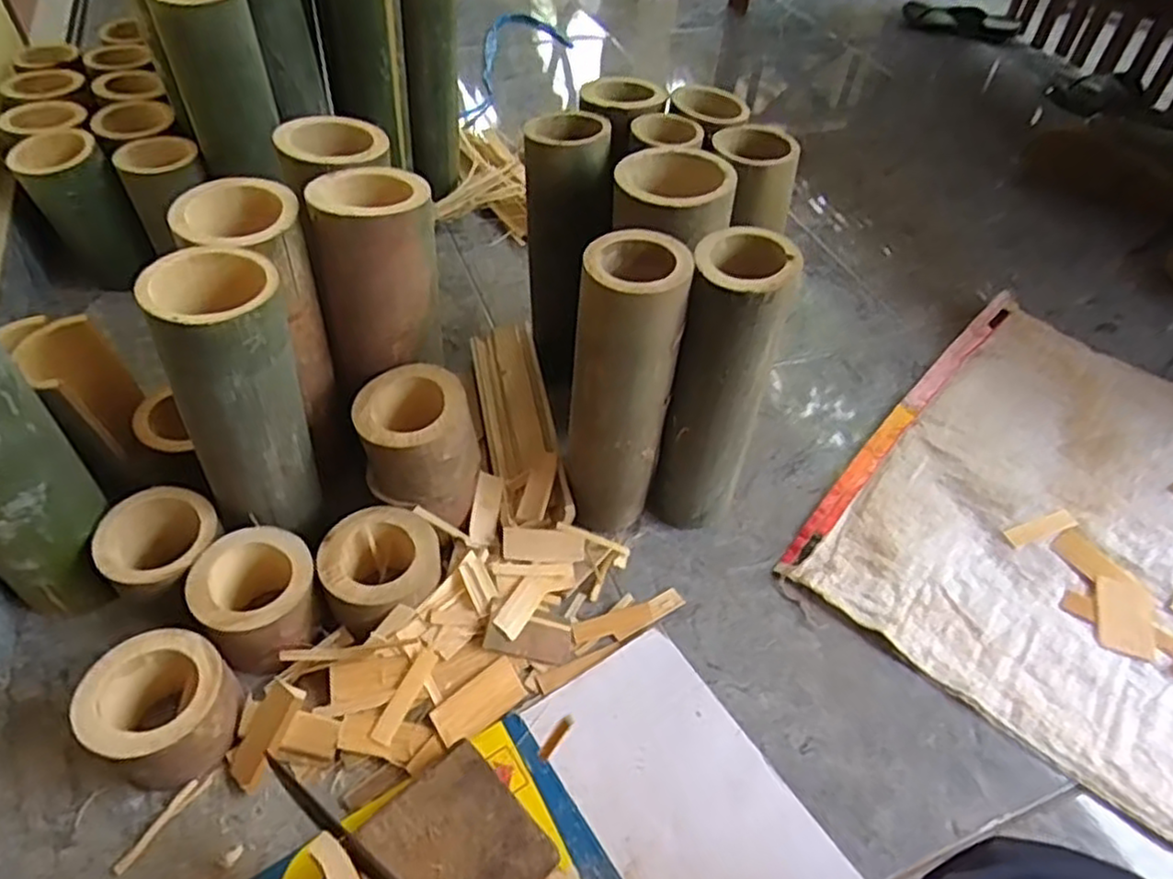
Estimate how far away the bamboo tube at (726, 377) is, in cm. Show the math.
Edges: (752, 226), (695, 528)
Real size ≈ 27.0 cm
Apparent size = √((752 - 695)² + (528 - 226)²) = 307 px
Focal length ≈ 730 px
Distance = focal length · real size / apparent size = 730 · 27.0 / 307 = 64.2 cm
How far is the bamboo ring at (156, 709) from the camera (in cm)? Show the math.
Edges: (68, 709), (241, 709)
Real size ≈ 12.5 cm
Apparent size = 241 - 68 = 173 px
Distance = focal length · real size / apparent size = 730 · 12.5 / 173 = 52.7 cm
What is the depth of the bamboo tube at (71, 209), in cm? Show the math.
Edges: (28, 136), (130, 288)
Real size ≈ 21.0 cm
Apparent size = √((130 - 28)² + (288 - 136)²) = 183 px
Distance = focal length · real size / apparent size = 730 · 21.0 / 183 = 83.8 cm
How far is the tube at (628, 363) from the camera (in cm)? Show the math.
Edges: (642, 229), (599, 533)
Real size ≈ 26.4 cm
Apparent size = √((642 - 599)² + (533 - 229)²) = 307 px
Distance = focal length · real size / apparent size = 730 · 26.4 / 307 = 62.8 cm
